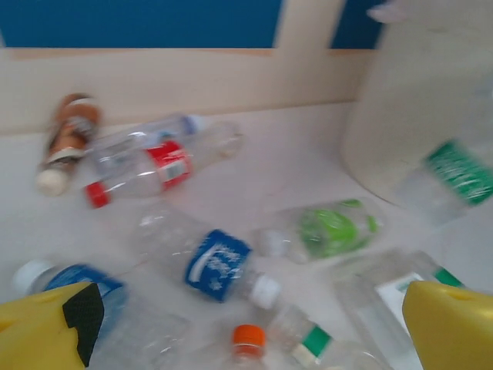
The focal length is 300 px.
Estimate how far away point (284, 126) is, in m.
0.61
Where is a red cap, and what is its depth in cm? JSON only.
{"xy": [98, 196], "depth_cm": 34.9}
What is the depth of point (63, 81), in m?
0.45
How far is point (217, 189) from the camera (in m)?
0.45
